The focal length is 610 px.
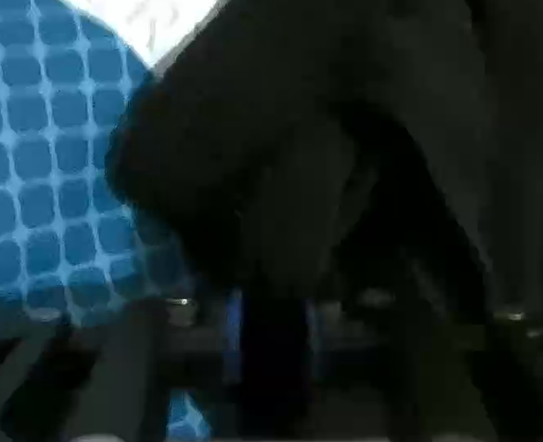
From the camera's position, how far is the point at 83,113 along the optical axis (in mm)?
149

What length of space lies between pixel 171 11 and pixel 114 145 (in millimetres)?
46

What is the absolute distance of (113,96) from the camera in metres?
0.154

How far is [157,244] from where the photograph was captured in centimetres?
15.4

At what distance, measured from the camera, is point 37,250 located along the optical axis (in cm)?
13.8

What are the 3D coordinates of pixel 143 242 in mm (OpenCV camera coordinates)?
(-32, 6, 153)

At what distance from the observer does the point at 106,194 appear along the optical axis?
0.151 m

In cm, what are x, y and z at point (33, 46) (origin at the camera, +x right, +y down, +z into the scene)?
(-6.1, -4.3, 14.2)

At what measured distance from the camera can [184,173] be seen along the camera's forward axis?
14.8 centimetres

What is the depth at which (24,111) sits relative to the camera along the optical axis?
139mm

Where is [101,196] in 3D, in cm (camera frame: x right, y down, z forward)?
(-4.3, -0.5, 15.0)

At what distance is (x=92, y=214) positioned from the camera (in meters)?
0.149

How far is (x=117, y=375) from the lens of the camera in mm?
78
